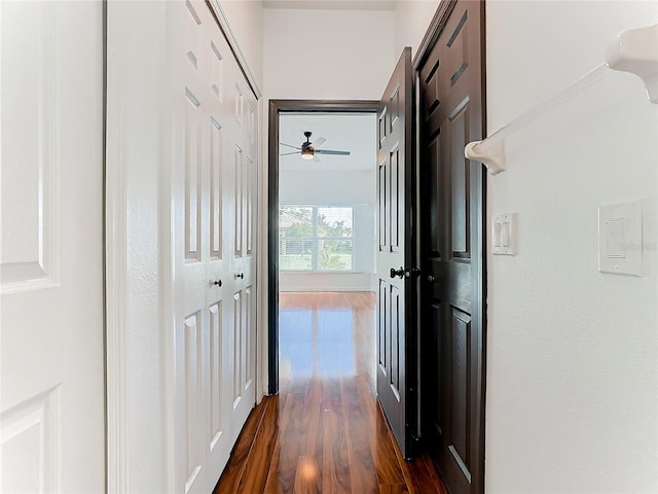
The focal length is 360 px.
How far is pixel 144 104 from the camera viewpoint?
3.15 ft

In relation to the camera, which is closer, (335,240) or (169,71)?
(169,71)

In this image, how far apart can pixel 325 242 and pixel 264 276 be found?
5.97 metres

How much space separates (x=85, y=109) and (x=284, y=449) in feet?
5.81

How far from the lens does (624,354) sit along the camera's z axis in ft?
2.15

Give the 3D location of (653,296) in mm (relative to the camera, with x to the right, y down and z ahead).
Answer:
(533, 82, 595)

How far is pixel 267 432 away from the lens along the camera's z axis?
2.07 m

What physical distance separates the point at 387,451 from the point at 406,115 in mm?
1703

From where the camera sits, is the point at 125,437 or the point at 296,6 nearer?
the point at 125,437

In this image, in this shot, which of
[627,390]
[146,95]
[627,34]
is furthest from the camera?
[146,95]

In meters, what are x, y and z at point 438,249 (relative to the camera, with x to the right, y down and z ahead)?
(0.52, 0.01, 1.71)

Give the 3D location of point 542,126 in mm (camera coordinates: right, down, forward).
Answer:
(538, -304, 913)

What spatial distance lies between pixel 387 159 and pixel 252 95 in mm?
948

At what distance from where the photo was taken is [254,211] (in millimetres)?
2416

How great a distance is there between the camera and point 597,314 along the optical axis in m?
0.72

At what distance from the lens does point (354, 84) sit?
8.67 feet

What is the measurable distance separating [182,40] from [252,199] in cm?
120

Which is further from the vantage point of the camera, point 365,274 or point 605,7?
point 365,274

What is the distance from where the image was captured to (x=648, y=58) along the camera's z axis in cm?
53

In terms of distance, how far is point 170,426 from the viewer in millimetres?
1107

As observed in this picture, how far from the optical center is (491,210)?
3.82 feet

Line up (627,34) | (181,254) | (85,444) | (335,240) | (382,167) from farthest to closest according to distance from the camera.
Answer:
(335,240) → (382,167) → (181,254) → (85,444) → (627,34)

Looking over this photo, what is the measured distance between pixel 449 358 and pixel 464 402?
203 millimetres
